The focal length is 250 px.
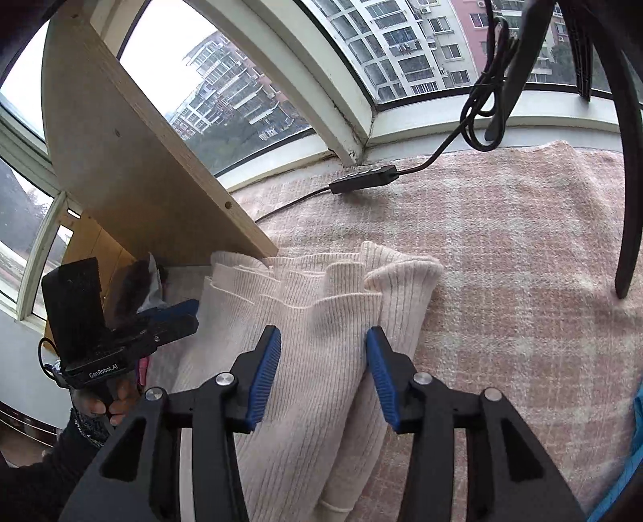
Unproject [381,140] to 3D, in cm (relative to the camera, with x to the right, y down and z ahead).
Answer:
(6.3, -13.6, 23.2)

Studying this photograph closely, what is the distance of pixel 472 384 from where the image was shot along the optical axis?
0.369 ft

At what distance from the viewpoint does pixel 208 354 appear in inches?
7.92

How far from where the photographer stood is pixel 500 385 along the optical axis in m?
0.102

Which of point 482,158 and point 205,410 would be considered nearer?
point 205,410

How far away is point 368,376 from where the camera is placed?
0.438 ft

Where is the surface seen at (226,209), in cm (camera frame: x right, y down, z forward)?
(-9.0, -5.7, 21.7)

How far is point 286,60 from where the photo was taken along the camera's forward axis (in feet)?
0.539

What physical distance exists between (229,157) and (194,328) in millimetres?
298

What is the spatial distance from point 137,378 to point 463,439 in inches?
19.20

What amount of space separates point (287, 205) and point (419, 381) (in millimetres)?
245

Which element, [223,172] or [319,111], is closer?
[319,111]

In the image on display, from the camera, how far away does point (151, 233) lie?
0.322 metres

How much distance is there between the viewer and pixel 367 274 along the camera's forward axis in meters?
0.157

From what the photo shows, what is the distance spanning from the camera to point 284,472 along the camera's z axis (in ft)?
0.364

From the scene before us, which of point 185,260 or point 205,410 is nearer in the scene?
point 205,410

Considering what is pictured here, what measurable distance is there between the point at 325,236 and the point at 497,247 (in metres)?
0.147
